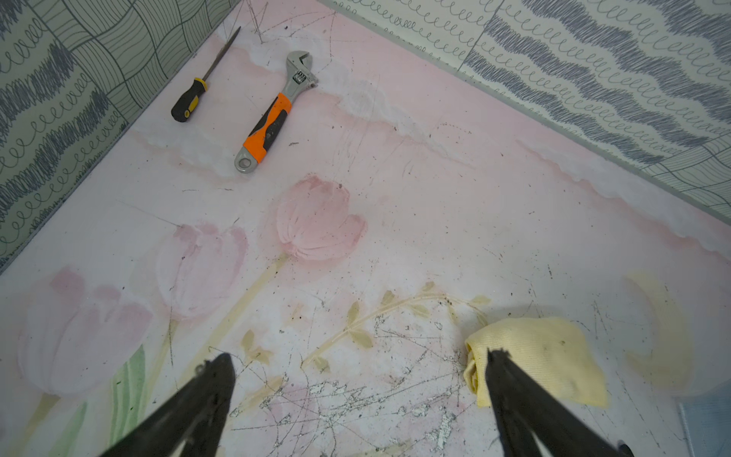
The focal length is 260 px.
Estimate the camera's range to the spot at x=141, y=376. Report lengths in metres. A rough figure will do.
0.24m.
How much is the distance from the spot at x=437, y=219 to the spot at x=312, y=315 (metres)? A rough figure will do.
0.20m.
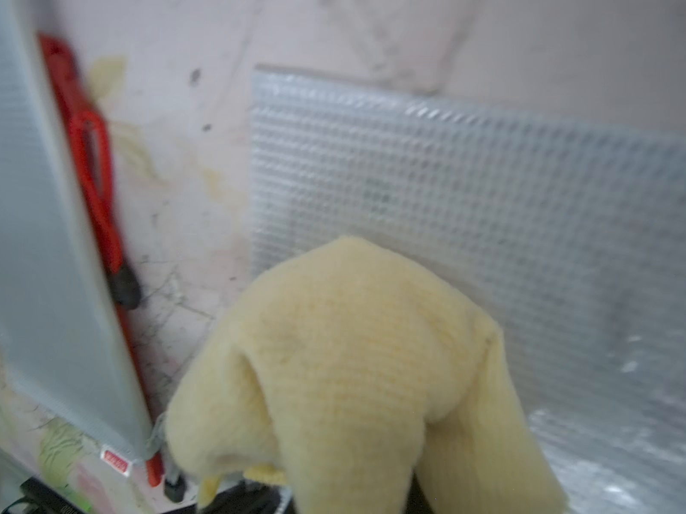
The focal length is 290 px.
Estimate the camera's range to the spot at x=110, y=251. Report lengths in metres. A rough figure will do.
0.13m.
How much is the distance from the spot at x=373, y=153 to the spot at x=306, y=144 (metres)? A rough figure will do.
0.02m.
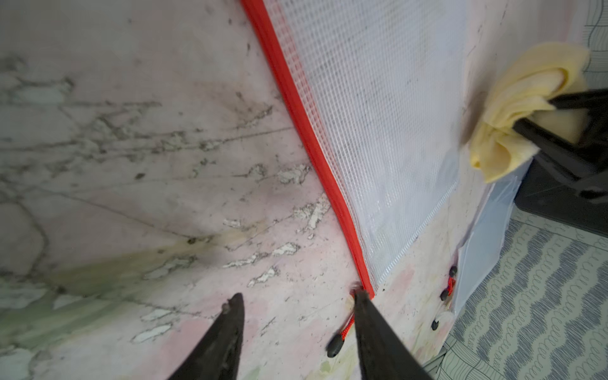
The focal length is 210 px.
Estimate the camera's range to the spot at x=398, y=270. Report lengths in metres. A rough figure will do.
0.23m.
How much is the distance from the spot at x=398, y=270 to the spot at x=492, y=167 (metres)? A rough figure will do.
0.13m.
